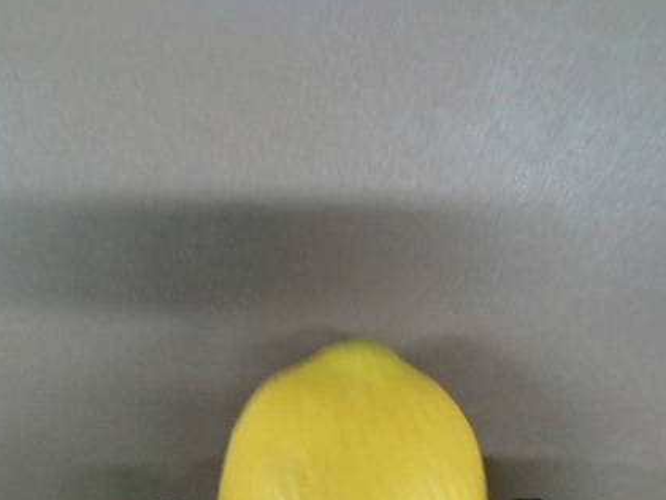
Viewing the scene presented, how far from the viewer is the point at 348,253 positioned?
153 mm

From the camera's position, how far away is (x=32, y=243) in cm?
16.3

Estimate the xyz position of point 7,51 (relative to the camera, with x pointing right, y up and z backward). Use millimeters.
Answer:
(-79, 48, -161)

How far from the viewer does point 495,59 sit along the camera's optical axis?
14.6 centimetres

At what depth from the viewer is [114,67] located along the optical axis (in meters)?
0.158

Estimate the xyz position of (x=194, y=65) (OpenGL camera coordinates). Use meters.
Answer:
(-0.033, 0.044, -0.155)

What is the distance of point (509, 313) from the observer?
0.149 meters

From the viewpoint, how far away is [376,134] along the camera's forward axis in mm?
151

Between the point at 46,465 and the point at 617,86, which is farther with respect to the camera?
the point at 46,465

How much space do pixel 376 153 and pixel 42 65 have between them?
0.278 feet

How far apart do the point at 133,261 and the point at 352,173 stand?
59mm

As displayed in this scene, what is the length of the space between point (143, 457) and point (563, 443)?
0.109 meters

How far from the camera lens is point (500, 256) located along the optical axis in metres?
0.149

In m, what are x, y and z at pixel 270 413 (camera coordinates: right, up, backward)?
(-0.013, -0.034, -0.126)

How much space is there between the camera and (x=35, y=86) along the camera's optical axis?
0.161 meters

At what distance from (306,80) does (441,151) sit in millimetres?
37

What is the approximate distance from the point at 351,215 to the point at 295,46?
4.2 cm

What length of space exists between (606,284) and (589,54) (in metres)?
0.055

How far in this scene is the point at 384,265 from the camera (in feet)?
0.500
